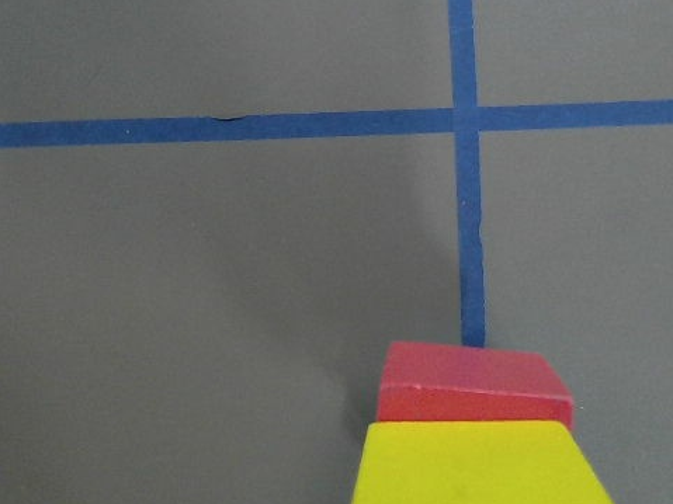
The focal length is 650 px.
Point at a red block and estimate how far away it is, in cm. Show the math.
Location: (433, 382)
Edge pixels: (381, 381), (566, 387)
Apparent span = √((566 − 381)² + (387 − 381)²) = 185 px
True span ≈ 5.5 cm
Depth = focal length × true span / apparent span = 650 × 5.5 / 185 = 19.3 cm
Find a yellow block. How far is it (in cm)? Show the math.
Location: (433, 476)
Edge pixels: (358, 477), (596, 477)
Apparent span = 596 − 358 = 238 px
True span ≈ 5.6 cm
Depth = focal length × true span / apparent span = 650 × 5.6 / 238 = 15.3 cm
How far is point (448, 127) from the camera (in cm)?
26.4
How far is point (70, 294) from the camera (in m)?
0.263
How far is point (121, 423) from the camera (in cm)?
26.5
